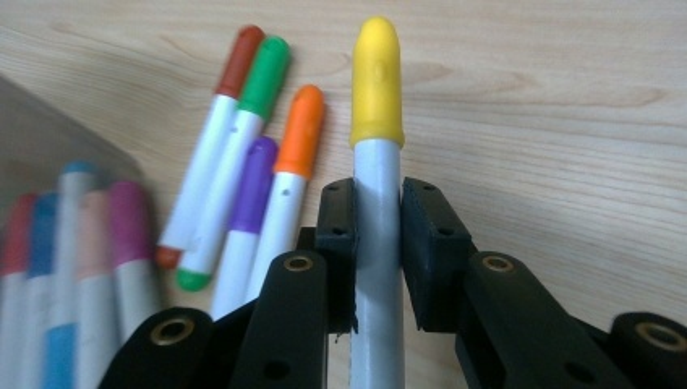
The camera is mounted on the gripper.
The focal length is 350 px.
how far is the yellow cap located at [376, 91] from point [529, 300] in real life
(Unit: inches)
roughly 2.9 in
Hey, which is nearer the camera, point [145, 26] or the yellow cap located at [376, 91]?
The yellow cap located at [376, 91] is in front.
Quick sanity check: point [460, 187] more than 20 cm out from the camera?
No.
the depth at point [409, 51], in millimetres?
About 177 mm.
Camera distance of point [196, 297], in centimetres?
It's 16.9 cm away.
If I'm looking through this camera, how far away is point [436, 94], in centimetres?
Point [436, 94] sits about 16.6 cm away.
